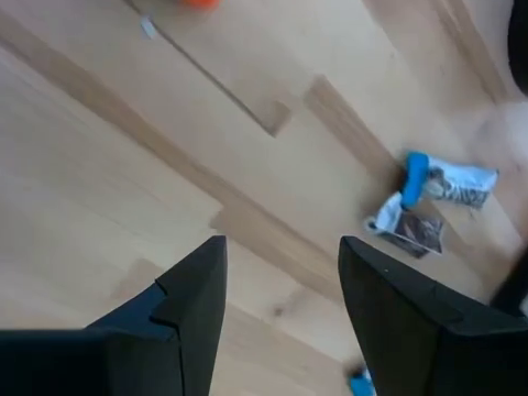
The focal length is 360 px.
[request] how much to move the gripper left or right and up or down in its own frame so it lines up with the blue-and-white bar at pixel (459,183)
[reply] The alignment correction needed for the blue-and-white bar at pixel (459,183) in the tool frame is 4.9 inches to the right and 0.8 inches down.
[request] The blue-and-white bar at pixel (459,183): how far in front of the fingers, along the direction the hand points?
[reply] 5.1 inches along the approach axis.
